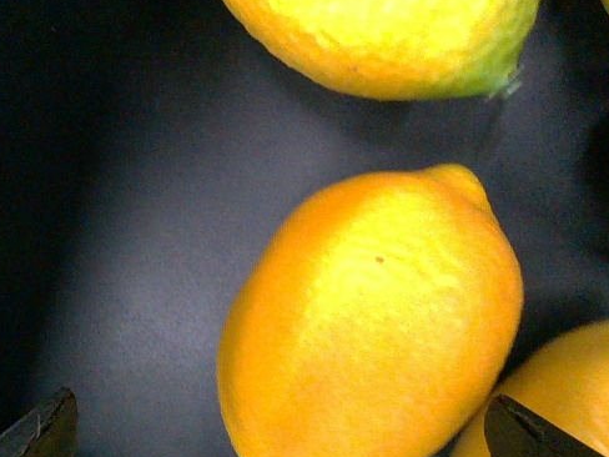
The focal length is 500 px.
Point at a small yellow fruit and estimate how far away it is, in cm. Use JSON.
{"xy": [371, 322], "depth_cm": 9.8}
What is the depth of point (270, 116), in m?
0.147
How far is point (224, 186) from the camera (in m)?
0.155
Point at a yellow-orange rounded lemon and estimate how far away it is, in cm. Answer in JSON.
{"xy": [579, 382], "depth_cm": 10.6}
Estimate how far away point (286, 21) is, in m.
0.100
